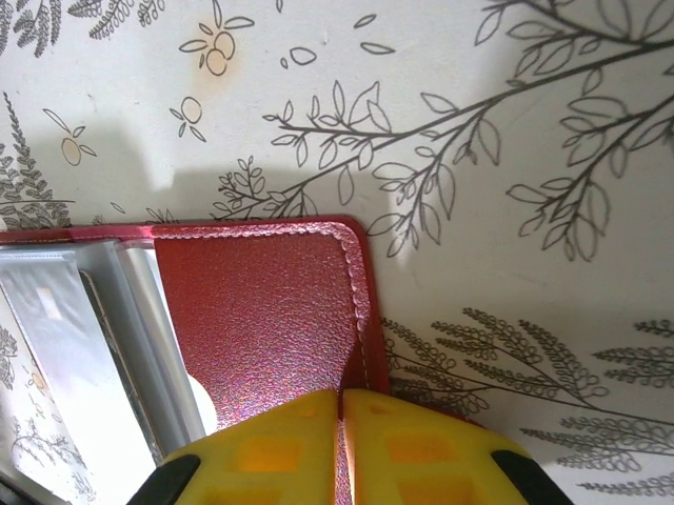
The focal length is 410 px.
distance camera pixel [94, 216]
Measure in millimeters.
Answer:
122 mm
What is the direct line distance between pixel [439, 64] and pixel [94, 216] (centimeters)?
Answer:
10.8 cm
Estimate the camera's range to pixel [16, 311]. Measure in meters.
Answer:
0.140 m
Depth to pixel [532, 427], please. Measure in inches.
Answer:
3.0 in
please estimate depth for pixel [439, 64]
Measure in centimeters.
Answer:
6.1 cm
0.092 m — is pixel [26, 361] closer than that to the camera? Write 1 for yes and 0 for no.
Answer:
0
